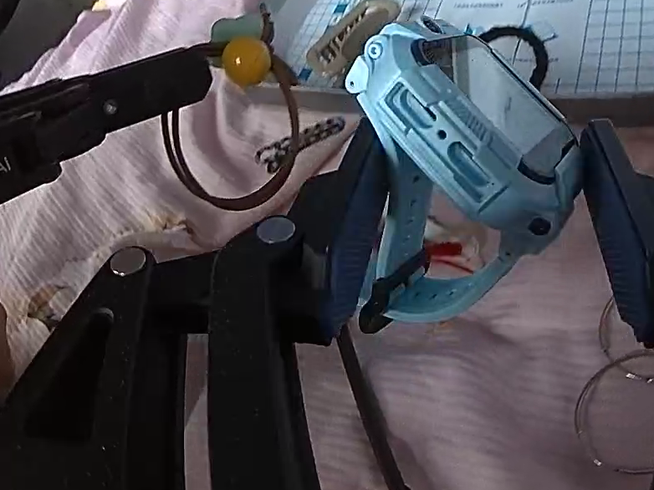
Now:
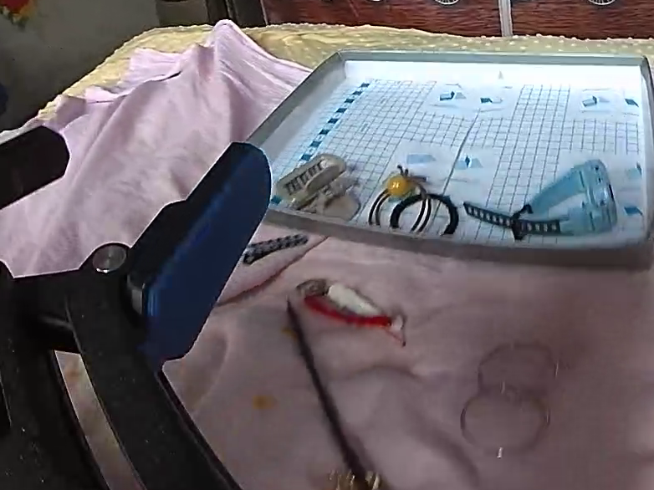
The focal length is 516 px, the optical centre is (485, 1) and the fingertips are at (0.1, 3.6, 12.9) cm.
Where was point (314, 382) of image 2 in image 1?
[349, 364]
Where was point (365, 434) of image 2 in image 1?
[425, 452]
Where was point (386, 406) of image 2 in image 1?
[459, 400]
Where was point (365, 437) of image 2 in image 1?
[425, 457]
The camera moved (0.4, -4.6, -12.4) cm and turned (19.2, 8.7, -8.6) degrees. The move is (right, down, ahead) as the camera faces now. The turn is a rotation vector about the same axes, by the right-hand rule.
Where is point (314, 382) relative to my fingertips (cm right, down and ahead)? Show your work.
Match in image 1: (349, 364)
Lens distortion: too large to triangulate
Depth by eye ~ 21.3 cm
Right of the camera ~ -9.4 cm
Down from the camera ~ 20.8 cm
From the fingertips = (right, down, depth) - fingertips = (-9.4, 20.8, 21.3) - (0.1, 3.6, 12.9) = (-9.5, 17.2, 8.4) cm
Would closing now pinch that exact spot? no
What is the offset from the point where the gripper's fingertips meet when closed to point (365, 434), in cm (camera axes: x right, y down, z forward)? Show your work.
Match in image 1: (425, 452)
Lens distortion: large, but it has little effect on this depth
With the camera's turn undone = (425, 452) rotated by (-19.2, -8.7, 8.6) degrees = (161, 920)
Shift in y = 920 - 434 = 486 px
Pixels from centre = 920 - 1 = 919 px
Depth = (focal length * move down - pixels from centre * move ahead) / shift = (516 * (-4.6) - 919 * (-12.4)) / 486 = (-2373.6 - (-11395.6)) / 486 = 9022 / 486 = 18.6 cm
Right of the camera ~ -6.0 cm
Down from the camera ~ 21.8 cm
From the fingertips = (right, down, depth) - fingertips = (-6.0, 21.8, 18.6) - (0.1, 3.6, 12.9) = (-6.1, 18.2, 5.7) cm
Would closing now pinch that exact spot? no
